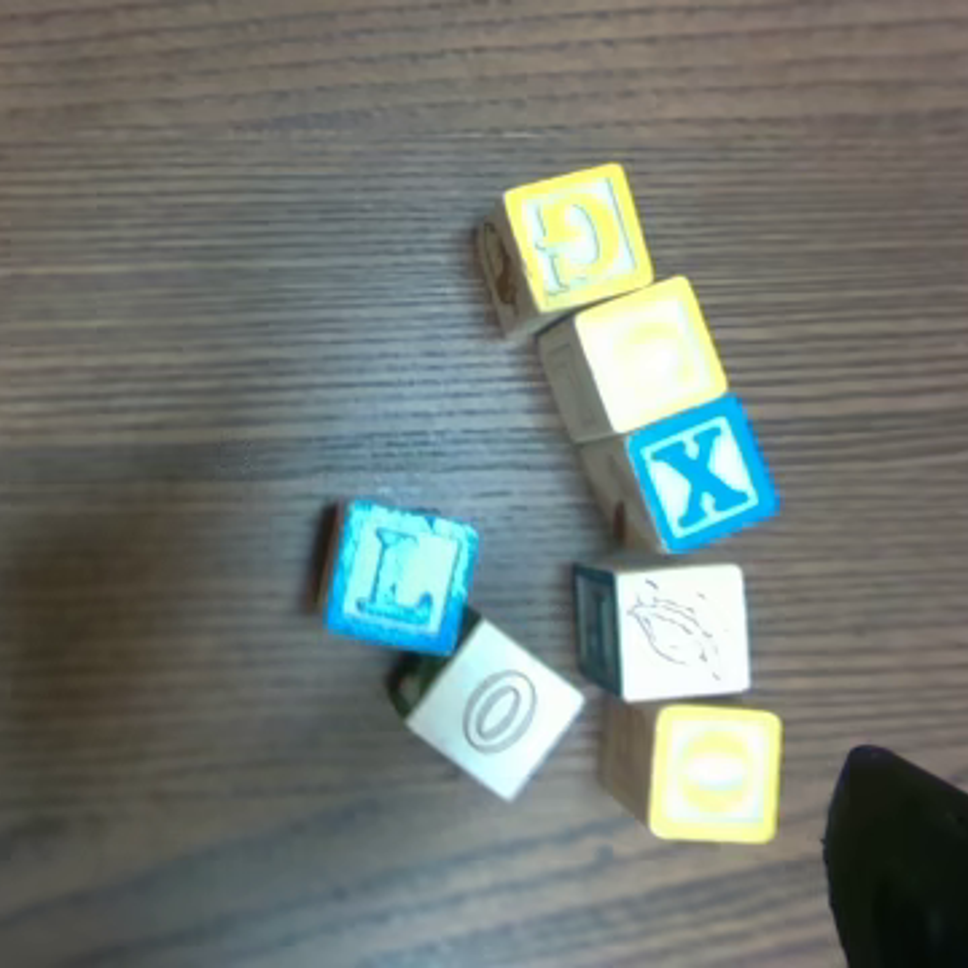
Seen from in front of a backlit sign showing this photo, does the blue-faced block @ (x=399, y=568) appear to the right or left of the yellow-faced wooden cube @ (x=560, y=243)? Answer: Left
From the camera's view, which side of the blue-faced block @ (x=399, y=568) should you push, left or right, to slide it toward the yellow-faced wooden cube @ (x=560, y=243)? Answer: Left
